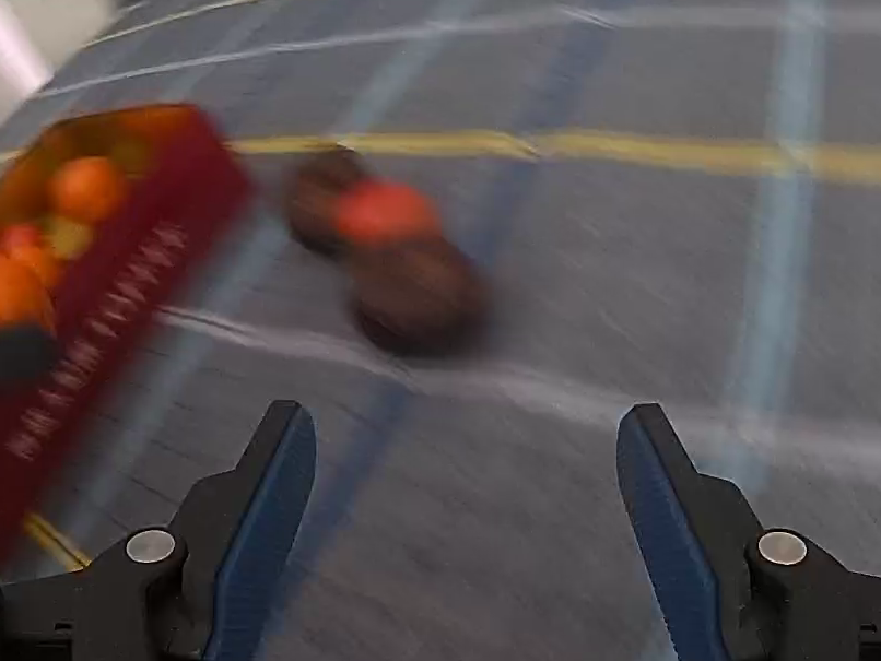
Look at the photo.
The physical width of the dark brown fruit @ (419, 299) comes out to 4.2cm.
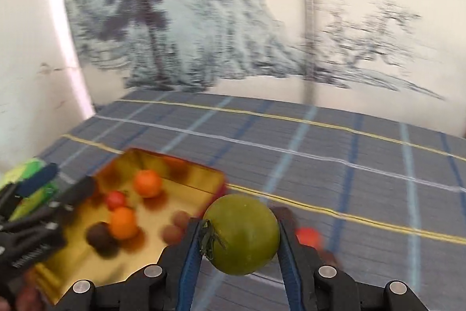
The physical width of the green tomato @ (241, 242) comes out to 3.2cm.
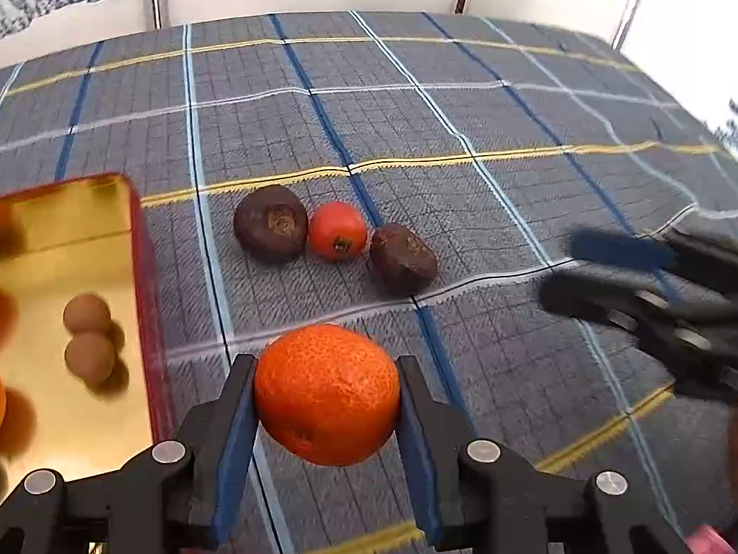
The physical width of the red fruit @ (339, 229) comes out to 3.1cm.
